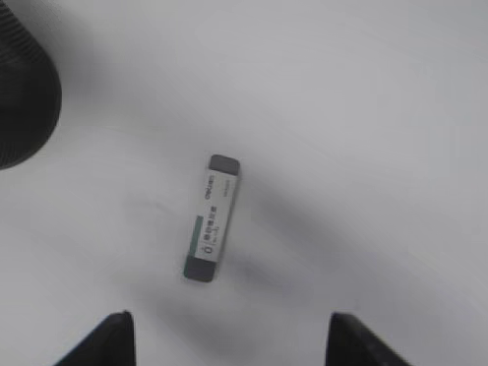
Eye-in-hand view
What lateral correction lines the TCP up with the eraser near (212, 216)?
Left 0.7 cm.
If the end effector travels 21 cm straight along where it's pointed, does it stop short of the eraser near (212, 216)?
A) No
B) Yes
A)
